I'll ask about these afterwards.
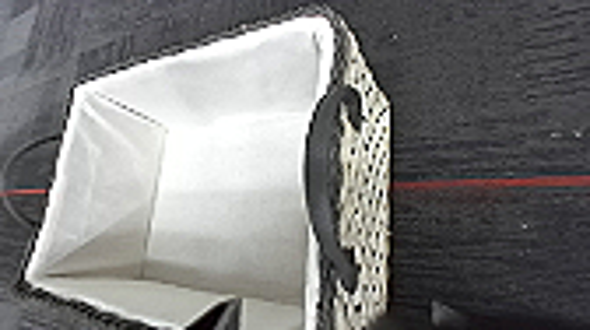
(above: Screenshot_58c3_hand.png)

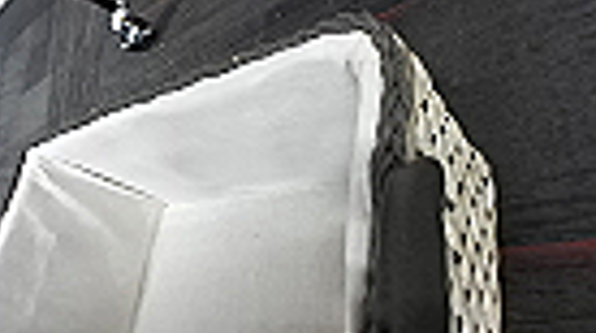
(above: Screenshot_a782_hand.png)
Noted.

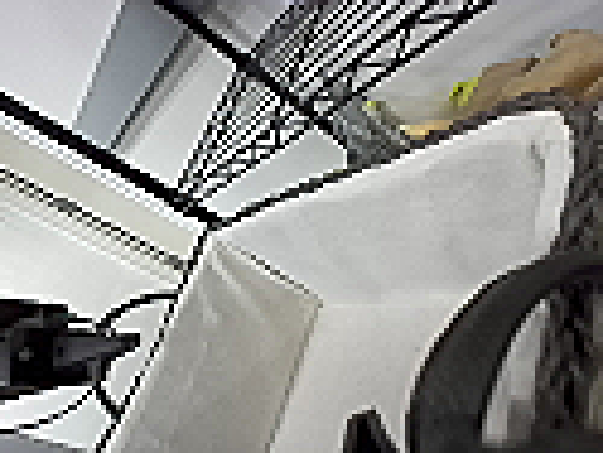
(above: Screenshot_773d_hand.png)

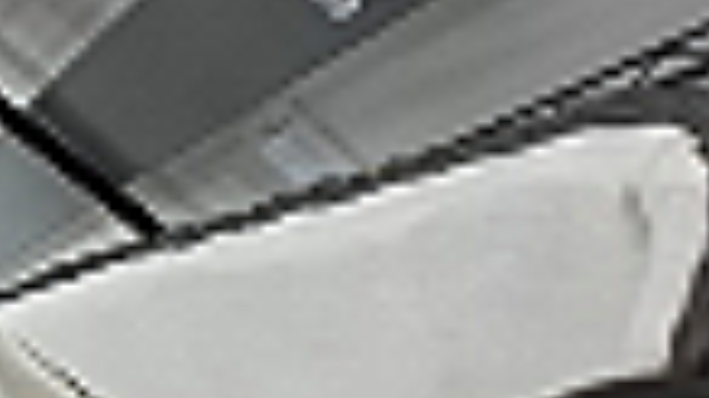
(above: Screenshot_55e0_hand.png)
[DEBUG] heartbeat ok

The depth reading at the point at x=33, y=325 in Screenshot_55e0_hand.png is 40.3cm.
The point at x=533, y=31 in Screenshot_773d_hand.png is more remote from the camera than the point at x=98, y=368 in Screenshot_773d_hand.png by 12.3cm.
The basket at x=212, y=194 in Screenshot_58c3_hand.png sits 45.9cm from the camera.
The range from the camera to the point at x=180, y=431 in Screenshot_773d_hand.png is 37.9cm.
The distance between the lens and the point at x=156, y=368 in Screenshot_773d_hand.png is 38.3cm.
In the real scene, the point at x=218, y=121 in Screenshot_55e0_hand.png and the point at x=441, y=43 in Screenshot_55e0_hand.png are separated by 19.1cm, point to point.
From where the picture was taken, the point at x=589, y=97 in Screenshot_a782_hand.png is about 35.4cm away.
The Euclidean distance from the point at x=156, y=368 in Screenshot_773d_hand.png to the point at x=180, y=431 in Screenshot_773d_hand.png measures 6.0cm.
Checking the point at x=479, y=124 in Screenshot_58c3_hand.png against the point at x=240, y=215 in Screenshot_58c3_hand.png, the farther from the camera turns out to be the point at x=240, y=215 in Screenshot_58c3_hand.png.
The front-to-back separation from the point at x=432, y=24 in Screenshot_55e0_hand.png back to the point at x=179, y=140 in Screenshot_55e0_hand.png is 11.1cm.
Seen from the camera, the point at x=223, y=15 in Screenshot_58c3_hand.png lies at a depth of 57.2cm.
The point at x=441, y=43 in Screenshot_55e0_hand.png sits 64.4cm from the camera.
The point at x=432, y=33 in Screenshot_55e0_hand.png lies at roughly 64.1cm from the camera.
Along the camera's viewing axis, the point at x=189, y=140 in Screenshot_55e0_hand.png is 74.3cm out.
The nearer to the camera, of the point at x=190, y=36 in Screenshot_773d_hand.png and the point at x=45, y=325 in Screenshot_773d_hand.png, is the point at x=45, y=325 in Screenshot_773d_hand.png.
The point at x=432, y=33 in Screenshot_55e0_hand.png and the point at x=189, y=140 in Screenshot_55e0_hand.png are 23.0cm apart.
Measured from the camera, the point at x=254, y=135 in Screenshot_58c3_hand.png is 44.8cm away.
